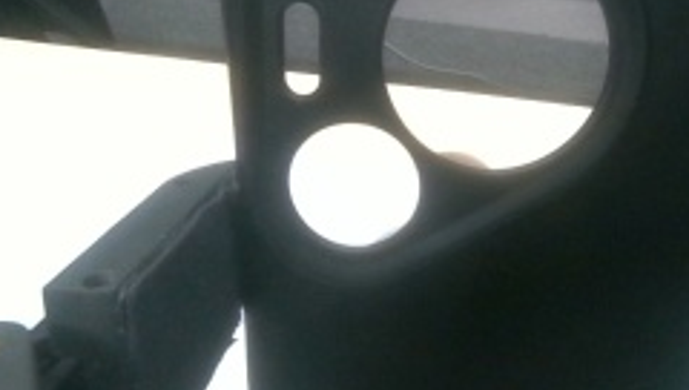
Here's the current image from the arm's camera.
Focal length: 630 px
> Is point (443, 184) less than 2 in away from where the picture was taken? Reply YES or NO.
NO.
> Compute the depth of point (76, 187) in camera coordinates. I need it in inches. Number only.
15
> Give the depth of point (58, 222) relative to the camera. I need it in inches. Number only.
15
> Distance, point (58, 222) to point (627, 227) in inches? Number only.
14
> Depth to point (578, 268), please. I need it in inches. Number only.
3
